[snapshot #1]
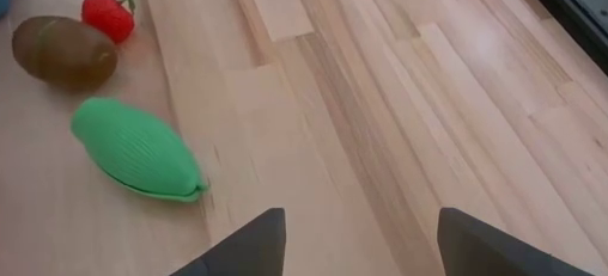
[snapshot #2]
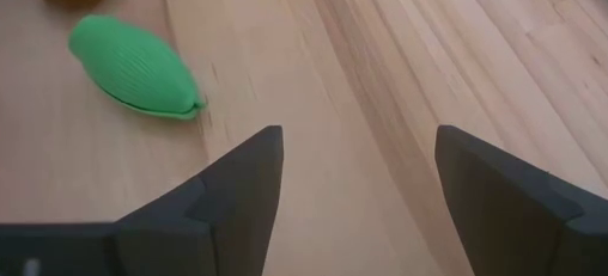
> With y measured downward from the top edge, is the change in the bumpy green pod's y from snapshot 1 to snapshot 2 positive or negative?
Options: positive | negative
negative
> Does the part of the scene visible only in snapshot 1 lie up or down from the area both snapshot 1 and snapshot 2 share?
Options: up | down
up
